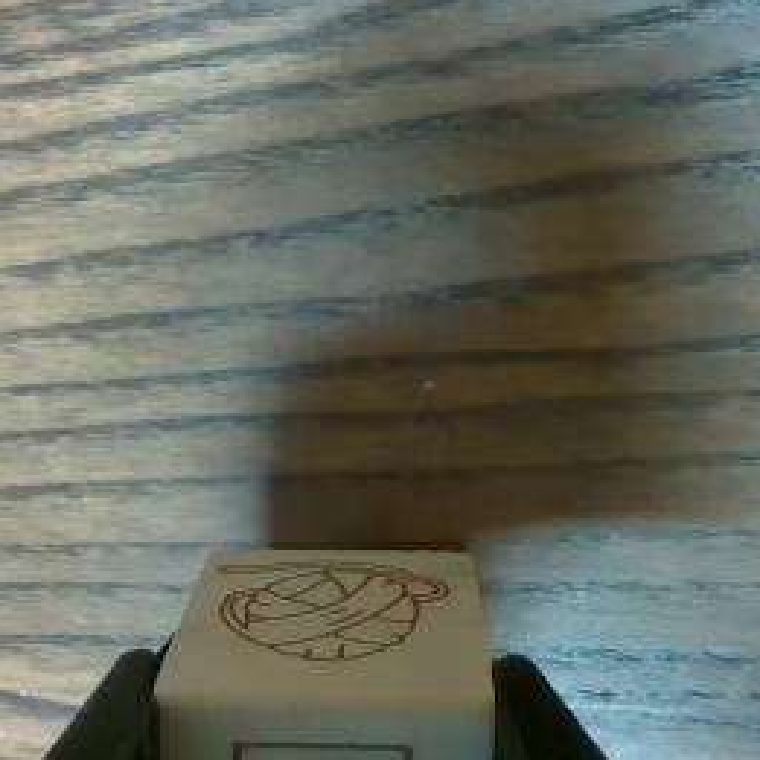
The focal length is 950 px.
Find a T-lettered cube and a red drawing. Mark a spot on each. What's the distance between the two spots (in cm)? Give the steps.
T-lettered cube: pixel (324, 694), depth ≈ 7.9 cm
Red drawing: pixel (339, 610), depth ≈ 9.6 cm
Offset across the image ≈ 0.3 cm
Depth offset = 9.6 − 7.9 = 1.7 cm
Total distance = √(offset across the image² + depth offset²) = √(0.3² + 1.7²) = 1.7 cm
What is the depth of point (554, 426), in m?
0.112
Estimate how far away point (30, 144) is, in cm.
11.7
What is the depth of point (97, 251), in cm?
11.9
